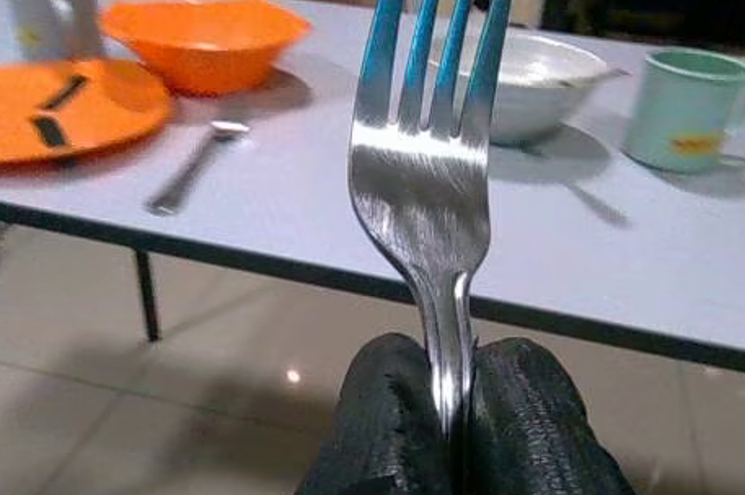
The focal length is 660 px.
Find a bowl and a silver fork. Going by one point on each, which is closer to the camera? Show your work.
Bowl: at (525, 114), depth: about 49.5 cm
Silver fork: at (418, 179), depth: about 11.3 cm
Compare the depths: 11.3 < 49.5
Answer: silver fork
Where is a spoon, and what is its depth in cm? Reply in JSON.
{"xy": [171, 199], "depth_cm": 42.7}
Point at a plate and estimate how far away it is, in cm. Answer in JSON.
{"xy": [48, 109], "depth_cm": 51.6}
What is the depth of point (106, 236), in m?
0.40
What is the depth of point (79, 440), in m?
1.14
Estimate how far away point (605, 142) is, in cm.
56.2
